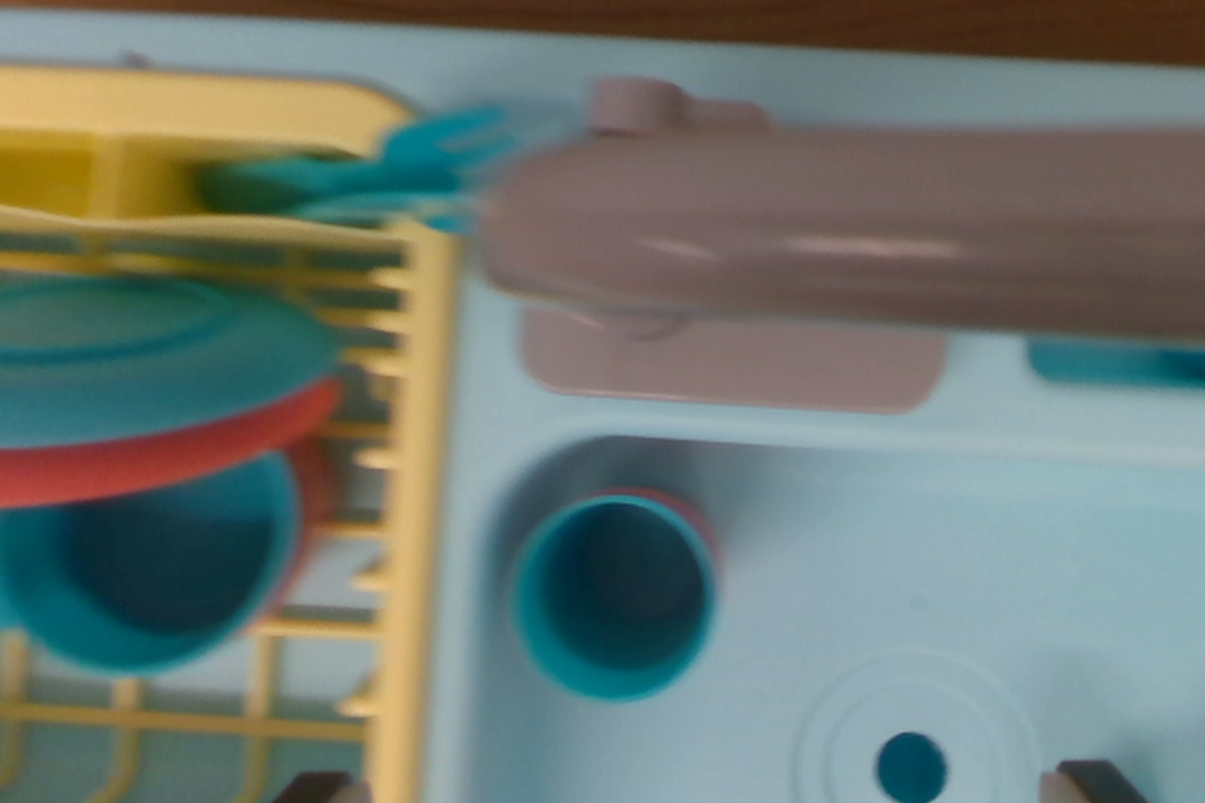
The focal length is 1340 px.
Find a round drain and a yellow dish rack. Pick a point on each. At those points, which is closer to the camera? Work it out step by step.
Round drain: pixel (915, 755), depth ~ 33.7 cm
Yellow dish rack: pixel (104, 148), depth ~ 27.7 cm
Depths: 27.7 < 33.7
Closer to the camera: yellow dish rack
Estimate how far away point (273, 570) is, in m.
0.27
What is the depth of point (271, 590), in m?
0.27
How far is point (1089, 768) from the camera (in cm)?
14.0
